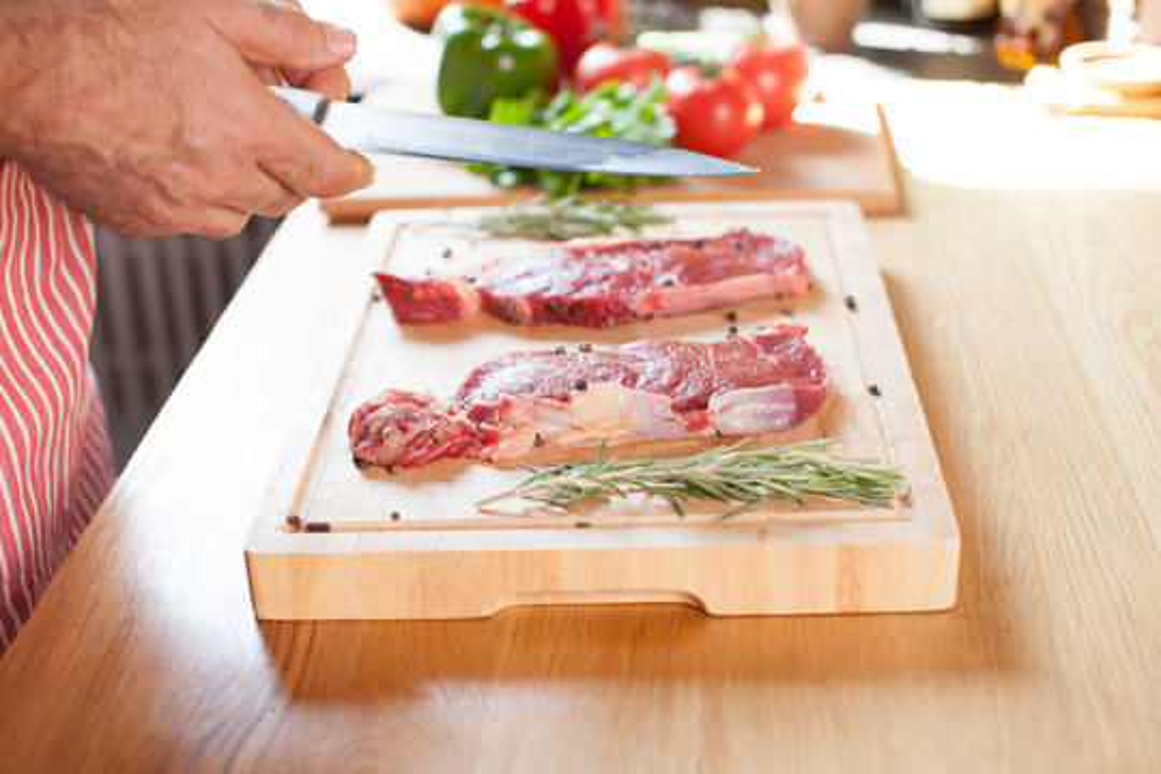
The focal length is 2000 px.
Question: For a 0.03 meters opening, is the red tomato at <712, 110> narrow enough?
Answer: No.

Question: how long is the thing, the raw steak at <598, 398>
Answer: 0.229 meters or so.

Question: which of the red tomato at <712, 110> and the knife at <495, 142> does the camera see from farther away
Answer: It would be the red tomato.

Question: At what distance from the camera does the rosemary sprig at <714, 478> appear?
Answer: Estimated at 0.888 meters.

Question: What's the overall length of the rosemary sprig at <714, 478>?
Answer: close to 0.188 meters

